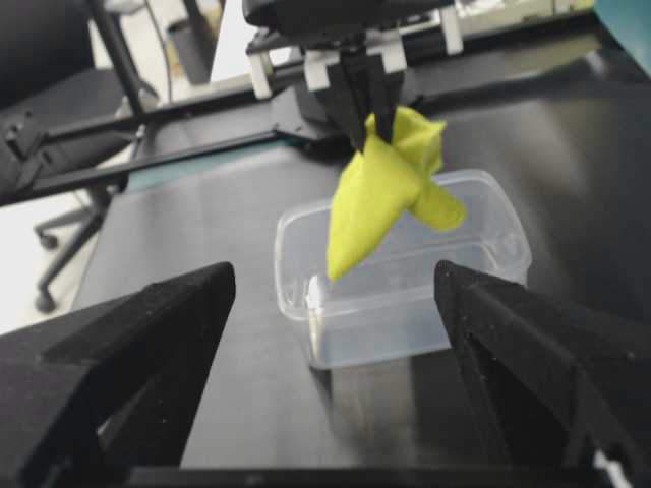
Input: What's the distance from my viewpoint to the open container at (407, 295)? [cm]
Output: 47 cm
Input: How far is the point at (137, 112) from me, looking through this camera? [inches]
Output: 37 in
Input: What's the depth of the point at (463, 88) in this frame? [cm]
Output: 81 cm
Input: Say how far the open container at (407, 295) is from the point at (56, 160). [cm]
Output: 74 cm
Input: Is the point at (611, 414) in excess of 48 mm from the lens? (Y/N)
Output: Y
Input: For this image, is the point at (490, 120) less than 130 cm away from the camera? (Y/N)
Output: Y
